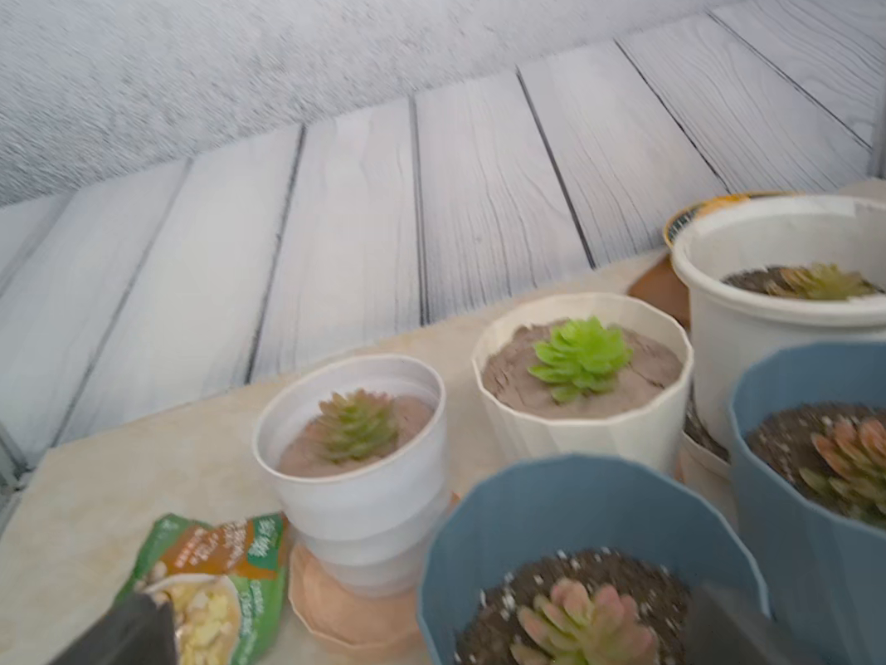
Please report the distance between the lens and the pink succulent seen at column 588, row 642. Tell me briefly. Answer: The depth is 23.9 cm.
Looking at the image, how far left or right of the fingertips is the pink succulent seen at column 588, row 642? Tell me briefly. Answer: 7.5 cm to the right.
